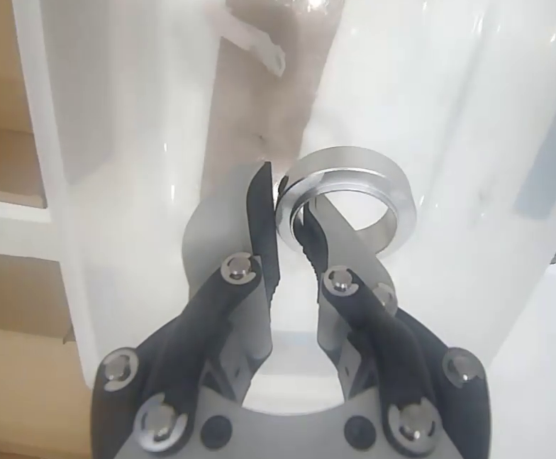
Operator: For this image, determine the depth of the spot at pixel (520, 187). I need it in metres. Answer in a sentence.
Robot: The z-distance from the camera to the spot at pixel (520, 187) is 0.215 m.
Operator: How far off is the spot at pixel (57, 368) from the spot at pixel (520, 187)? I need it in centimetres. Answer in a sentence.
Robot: The distance of the spot at pixel (520, 187) from the spot at pixel (57, 368) is about 41.6 cm.
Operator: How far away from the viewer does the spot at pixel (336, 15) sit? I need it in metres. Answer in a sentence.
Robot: The distance from the camera to the spot at pixel (336, 15) is 0.171 m.
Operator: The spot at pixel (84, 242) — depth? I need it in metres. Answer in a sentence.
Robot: The depth of the spot at pixel (84, 242) is 0.255 m.
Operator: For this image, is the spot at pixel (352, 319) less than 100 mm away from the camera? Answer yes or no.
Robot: Yes.
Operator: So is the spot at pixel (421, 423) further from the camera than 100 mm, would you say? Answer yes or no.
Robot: No.
